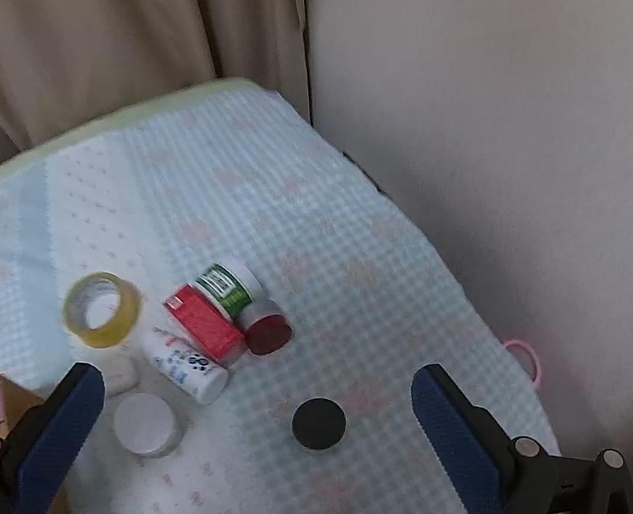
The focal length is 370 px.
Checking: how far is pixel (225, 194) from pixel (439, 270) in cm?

Roughly 32.7 cm.

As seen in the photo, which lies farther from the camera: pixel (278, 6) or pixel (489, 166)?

Pixel (278, 6).

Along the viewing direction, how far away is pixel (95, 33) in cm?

Roughly 55.0 cm.

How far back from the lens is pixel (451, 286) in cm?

Roughly 45.8 cm.

